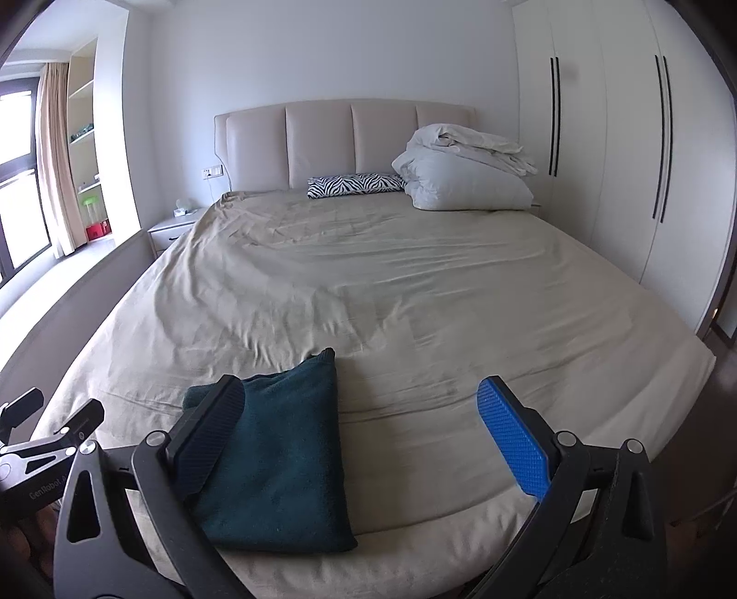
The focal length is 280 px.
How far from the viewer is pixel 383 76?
80.45 inches

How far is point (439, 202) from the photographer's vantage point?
1527mm

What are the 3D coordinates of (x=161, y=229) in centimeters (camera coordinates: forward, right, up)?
(246.5, -214.2, 73.7)

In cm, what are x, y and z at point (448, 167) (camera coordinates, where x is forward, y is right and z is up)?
(149.8, 51.8, 76.8)

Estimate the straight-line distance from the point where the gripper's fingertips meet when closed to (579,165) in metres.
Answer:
1.999

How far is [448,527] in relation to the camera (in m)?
0.287

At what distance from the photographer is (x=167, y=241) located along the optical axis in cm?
251.9

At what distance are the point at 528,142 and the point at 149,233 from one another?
150.42 inches

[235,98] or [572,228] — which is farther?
[235,98]

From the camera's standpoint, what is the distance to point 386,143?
2366mm

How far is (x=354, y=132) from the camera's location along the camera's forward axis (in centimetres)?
232.1

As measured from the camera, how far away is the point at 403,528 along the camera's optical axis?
11.68 inches

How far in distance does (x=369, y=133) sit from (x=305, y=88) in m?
0.780

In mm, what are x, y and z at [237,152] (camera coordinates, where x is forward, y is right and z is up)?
(2409, -1231, 1465)

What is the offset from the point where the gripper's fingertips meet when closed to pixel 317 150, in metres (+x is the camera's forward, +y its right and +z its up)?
(2.287, -0.406, 1.423)

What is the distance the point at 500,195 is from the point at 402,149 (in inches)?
49.24

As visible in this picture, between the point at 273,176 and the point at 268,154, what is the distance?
0.230 metres

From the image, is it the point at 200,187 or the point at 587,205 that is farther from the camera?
the point at 200,187

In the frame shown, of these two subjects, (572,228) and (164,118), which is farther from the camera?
(164,118)

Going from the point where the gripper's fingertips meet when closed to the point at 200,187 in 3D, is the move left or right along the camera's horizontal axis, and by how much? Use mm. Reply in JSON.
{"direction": "left", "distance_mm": 1794}

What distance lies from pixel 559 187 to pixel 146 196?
3954 millimetres

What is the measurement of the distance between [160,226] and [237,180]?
1058 mm

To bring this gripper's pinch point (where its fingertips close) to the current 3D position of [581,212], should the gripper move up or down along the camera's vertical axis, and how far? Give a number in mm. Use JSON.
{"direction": "up", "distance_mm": 580}

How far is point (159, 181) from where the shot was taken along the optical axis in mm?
2576

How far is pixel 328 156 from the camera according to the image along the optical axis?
8.017 ft
